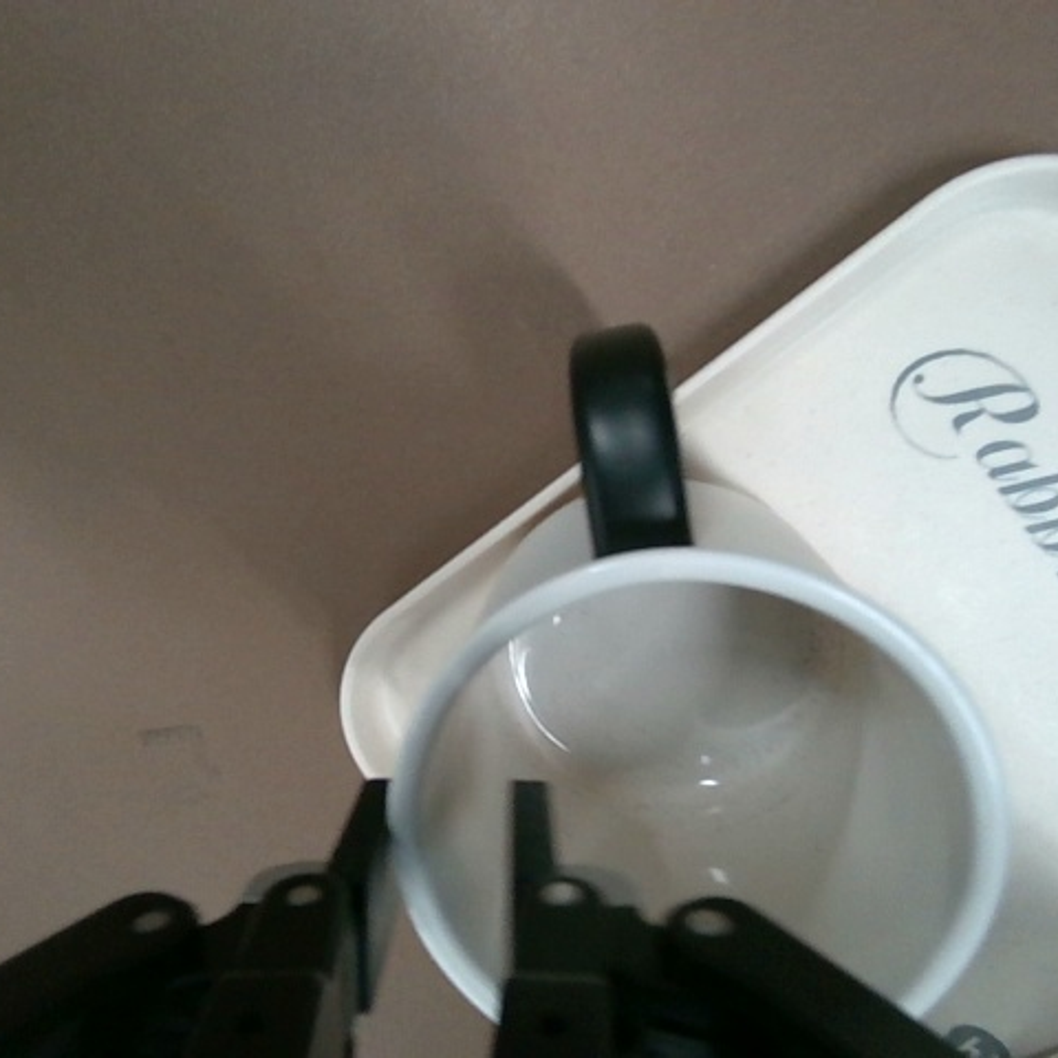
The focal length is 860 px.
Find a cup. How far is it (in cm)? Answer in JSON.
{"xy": [737, 728], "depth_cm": 21.6}
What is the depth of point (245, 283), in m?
0.210
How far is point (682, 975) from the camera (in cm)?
10.7
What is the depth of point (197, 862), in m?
0.255
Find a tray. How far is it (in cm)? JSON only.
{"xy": [968, 413], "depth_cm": 19.2}
